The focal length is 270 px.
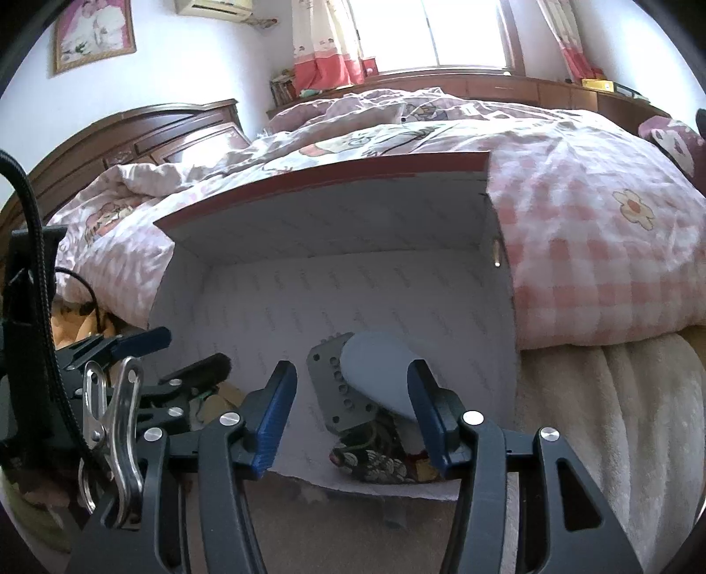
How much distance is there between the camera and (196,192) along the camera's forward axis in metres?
0.42

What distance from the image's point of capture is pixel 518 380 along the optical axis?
0.330 ft

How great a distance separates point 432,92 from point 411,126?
850 millimetres

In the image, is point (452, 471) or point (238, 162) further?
point (238, 162)

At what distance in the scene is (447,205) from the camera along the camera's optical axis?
15.3 cm

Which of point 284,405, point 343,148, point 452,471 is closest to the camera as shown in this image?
point 452,471

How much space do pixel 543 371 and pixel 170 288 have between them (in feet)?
1.08

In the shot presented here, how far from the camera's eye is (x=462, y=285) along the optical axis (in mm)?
180

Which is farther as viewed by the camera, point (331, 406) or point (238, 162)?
point (238, 162)

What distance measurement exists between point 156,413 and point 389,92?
1.24 metres

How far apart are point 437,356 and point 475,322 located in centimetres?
3.4

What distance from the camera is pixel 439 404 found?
83mm

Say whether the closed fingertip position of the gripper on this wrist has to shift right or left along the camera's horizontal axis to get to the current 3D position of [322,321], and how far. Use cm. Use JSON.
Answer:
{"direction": "left", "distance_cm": 2.4}

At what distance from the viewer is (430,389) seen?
3.62 inches

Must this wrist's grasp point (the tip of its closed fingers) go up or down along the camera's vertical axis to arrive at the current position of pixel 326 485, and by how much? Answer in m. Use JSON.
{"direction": "down", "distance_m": 0.055}

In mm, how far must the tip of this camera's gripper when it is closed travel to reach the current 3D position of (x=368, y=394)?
28

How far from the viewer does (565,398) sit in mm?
135

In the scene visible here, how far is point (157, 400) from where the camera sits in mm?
102

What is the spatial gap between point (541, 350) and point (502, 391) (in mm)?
76

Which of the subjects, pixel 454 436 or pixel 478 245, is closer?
pixel 454 436

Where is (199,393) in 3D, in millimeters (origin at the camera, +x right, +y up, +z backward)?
(-88, -55, -131)

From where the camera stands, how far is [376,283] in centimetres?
20.2

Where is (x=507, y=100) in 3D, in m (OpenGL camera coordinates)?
(1.190, 1.518, -1.421)

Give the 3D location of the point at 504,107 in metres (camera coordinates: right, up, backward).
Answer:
(0.526, 0.661, -0.664)

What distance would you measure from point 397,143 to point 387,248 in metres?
0.17

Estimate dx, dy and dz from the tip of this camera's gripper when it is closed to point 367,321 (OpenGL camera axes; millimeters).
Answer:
(9, 19, -61)

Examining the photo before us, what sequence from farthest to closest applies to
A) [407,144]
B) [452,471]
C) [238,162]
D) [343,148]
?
[238,162]
[343,148]
[407,144]
[452,471]
